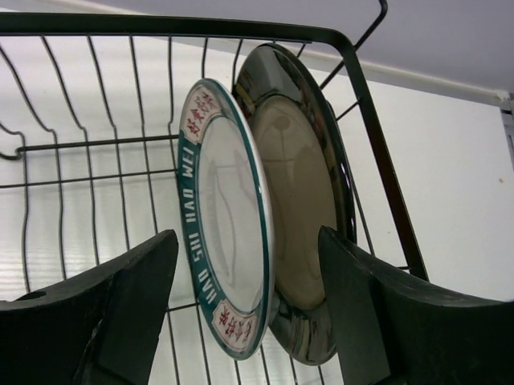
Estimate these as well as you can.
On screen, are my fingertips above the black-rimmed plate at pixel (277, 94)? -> no
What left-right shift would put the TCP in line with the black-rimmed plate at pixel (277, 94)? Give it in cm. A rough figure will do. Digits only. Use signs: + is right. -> 2
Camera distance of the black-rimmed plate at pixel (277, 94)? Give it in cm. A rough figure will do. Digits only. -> 20
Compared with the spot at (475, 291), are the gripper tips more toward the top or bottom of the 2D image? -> top
